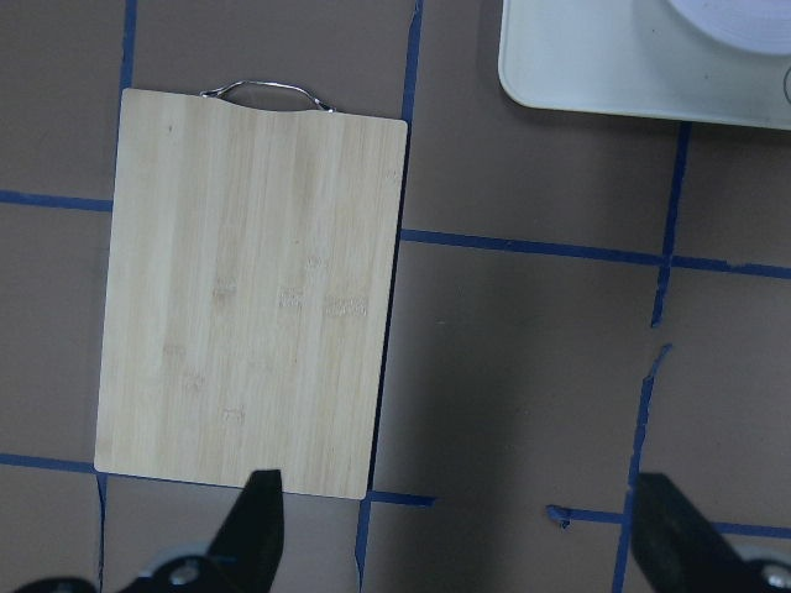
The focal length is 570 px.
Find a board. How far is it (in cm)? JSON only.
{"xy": [253, 284], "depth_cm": 50.3}
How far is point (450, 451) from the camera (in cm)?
52.2
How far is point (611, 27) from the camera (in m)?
0.48
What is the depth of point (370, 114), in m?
0.49
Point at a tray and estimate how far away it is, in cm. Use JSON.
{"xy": [618, 74], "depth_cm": 48.8}
